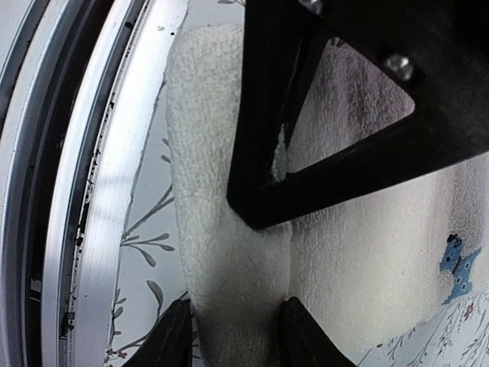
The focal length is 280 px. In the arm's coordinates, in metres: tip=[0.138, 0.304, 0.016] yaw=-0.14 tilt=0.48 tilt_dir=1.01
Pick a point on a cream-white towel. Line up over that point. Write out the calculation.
Cream-white towel: at (363, 261)
Where the gripper would land: (235, 310)
Offset right in the picture ≈ 0.065 m
Offset up in the picture ≈ 0.006 m
Picture right, in the arm's axes = (cos(yaw), sin(yaw)) = (cos(-0.14), sin(-0.14)) = (0.990, -0.140)
Picture up, in the arm's axes = (-sin(yaw), cos(yaw)) = (0.140, 0.990)
Move = offset right × picture right + offset up × picture up = 0.065 × (0.990, -0.140) + 0.006 × (0.140, 0.990) = (0.065, -0.003) m
New position = tip + move = (0.138, 0.304) + (0.065, -0.003) = (0.203, 0.301) m
Distance to move = √(0.065² + (-0.003)²) = 0.065 m
Lined up before the move (within 0.02 m)? 0.065 ≥ 0.02, so no
